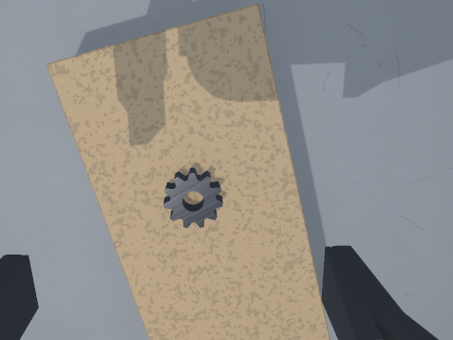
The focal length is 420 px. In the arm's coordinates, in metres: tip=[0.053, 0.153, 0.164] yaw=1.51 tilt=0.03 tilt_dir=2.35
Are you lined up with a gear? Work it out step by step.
Gear: pixel (188, 209)
Spot straight below the gripper: (186, 172)
Gap right in the picture ~ 0.001 m
Gap up in the picture ~ -0.017 m
Picture right, in the arm's axes = (cos(yaw), sin(yaw)) = (cos(1.51), sin(1.51)) = (0.061, 0.998)
Picture up, in the arm's axes = (-sin(yaw), cos(yaw)) = (-0.998, 0.061)
Move = gap right * picture right + gap up * picture up = 0.001 * (0.061, 0.998) + (-0.017) * (-0.998, 0.061) = (0.017, 0.000) m
New position = tip + move = (0.053, 0.153) + (0.017, 0.000) = (0.070, 0.153) m
Length of the move = sqrt(0.017**2 + 0.000**2) = 0.017 m
Lined up (within 0.02 m)? 0.017 < 0.02, so yes
